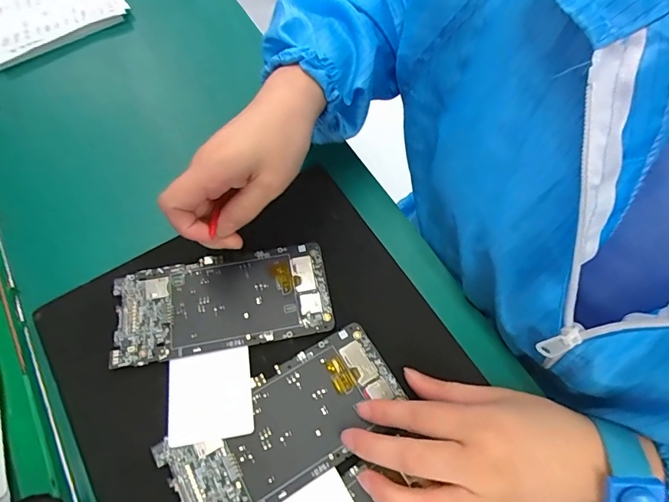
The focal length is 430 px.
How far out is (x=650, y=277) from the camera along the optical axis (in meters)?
0.200

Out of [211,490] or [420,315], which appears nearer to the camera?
[211,490]

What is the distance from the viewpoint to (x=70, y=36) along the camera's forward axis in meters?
0.459

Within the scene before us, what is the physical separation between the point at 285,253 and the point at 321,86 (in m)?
0.125

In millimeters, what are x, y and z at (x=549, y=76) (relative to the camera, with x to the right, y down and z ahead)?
(103, -84, 205)

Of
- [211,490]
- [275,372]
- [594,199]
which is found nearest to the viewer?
[594,199]

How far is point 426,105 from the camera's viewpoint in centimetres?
29.8

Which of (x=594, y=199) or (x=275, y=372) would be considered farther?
(x=275, y=372)

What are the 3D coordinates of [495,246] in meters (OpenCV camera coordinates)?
(0.095, -0.002, 0.252)

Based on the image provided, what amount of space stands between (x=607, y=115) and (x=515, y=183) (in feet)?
0.218

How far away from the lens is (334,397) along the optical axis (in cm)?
28.6

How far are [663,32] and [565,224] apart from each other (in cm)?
9.4

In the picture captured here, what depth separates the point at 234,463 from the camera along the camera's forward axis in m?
0.269

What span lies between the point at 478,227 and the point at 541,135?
0.210 ft

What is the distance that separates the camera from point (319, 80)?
0.289 m

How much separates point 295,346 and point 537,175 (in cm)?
18.9

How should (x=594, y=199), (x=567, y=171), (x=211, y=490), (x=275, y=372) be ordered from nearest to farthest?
(x=594, y=199) → (x=567, y=171) → (x=211, y=490) → (x=275, y=372)

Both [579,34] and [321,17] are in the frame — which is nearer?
[579,34]

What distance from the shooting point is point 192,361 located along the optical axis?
0.298 m

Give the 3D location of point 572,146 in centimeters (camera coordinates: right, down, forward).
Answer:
(11.4, -5.0, 20.6)

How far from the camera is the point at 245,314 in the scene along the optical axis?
0.311 metres

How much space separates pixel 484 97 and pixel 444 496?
217mm

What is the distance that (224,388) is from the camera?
0.291 m
